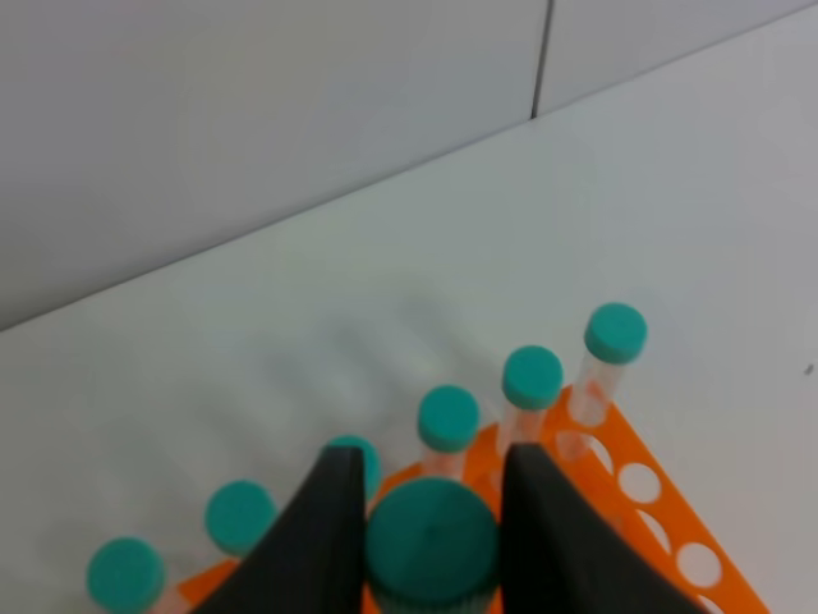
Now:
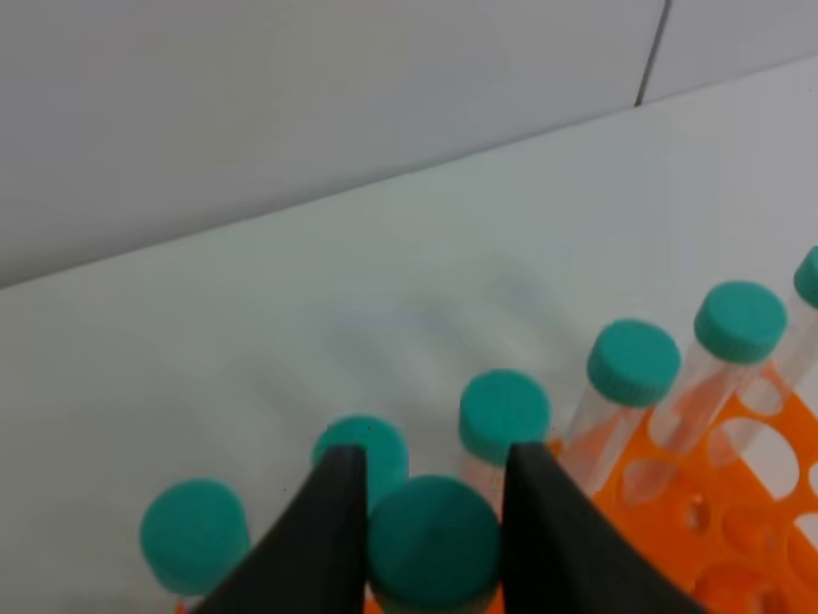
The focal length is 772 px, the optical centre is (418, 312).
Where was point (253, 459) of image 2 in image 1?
[178, 484]
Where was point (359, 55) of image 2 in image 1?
[251, 113]
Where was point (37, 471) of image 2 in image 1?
[0, 506]
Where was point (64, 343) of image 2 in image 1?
[13, 390]
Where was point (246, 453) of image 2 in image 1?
[171, 479]
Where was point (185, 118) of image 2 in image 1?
[99, 184]
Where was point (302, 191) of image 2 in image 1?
[216, 226]
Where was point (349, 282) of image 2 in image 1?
[259, 313]
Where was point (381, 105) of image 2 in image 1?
[278, 149]
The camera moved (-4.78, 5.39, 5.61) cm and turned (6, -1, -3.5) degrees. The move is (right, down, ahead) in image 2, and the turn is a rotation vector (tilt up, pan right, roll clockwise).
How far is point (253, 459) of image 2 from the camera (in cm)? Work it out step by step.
Match in image 1: (178, 484)
Lens distortion: small
Without the rotation = (178, 484) rotated by (-6, 1, 3.5) degrees = (173, 555)
Shift in y = 555 - 459 = 96 px
Pixels from centre = 555 - 312 = 243 px
Depth = (focal length * move down - pixels from centre * move ahead) / shift = (772 * 5.39 - 243 * 5.61) / 96 = (4161.08 - 1363.23) / 96 = 2797.85 / 96 = 29.1 cm
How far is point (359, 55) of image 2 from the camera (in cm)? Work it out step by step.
Match in image 1: (251, 113)
Lens distortion: small
Without the rotation = (251, 113) rotated by (-6, 1, 3.5) degrees = (278, 189)
Shift in y = 189 - 55 = 134 px
Pixels from centre = 189 - 312 = -123 px
Depth = (focal length * move down - pixels from centre * move ahead) / shift = (772 * 5.39 - (-123) * 5.61) / 134 = (4161.08 - (-690.03)) / 134 = 4851.11 / 134 = 36.2 cm
